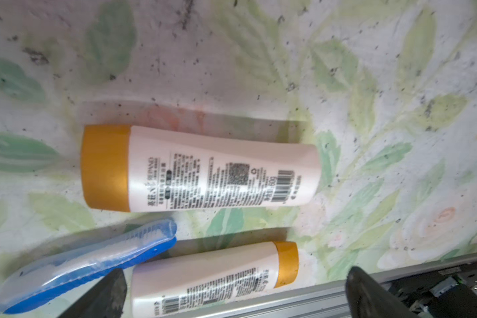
Would lining up on the bottle @ (147, 168) mean heading right?
(a) Yes
(b) No
b
How far must you still advance to be level with the bottle @ (147, 168)?
2 cm
